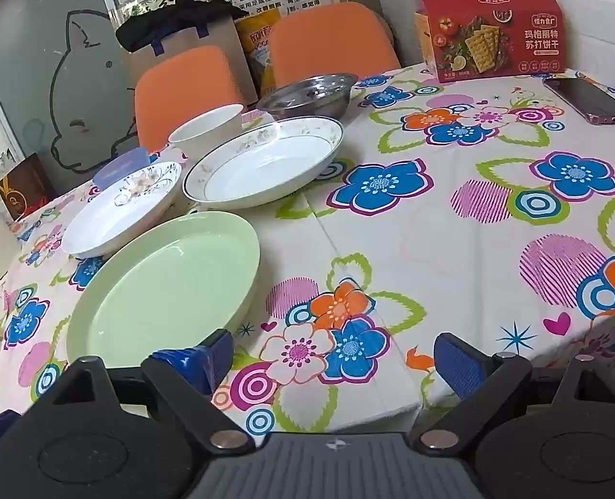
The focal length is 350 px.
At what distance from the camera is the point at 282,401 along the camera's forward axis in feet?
0.586

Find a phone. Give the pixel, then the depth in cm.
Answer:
[590,101], 31.7 cm

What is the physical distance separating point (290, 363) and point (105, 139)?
1775mm

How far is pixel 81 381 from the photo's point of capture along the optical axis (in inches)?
2.96

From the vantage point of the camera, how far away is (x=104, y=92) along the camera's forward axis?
1.389 m

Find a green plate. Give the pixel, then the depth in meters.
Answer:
[164,289], 0.286 meters

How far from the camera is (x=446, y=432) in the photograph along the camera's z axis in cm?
5.7

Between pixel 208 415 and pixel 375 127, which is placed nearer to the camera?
pixel 208 415

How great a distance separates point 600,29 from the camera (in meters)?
0.324

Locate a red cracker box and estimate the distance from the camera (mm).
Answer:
(491,31), 418 mm

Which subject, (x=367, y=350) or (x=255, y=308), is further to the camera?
(x=255, y=308)

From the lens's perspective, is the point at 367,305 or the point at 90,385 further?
the point at 367,305

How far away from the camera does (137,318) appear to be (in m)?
0.267

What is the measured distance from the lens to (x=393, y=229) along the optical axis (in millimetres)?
259

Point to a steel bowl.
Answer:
(308, 94)

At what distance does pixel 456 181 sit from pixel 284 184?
146mm

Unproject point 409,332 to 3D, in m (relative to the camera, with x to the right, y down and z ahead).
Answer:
(0.055, 0.046, 0.187)

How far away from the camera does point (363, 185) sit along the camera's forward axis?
31.6 cm

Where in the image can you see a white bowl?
[207, 130]

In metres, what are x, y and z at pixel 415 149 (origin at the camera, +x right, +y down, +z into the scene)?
(0.108, -0.103, 0.345)

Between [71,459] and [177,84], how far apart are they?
44.26 inches

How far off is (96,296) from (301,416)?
23.3 cm
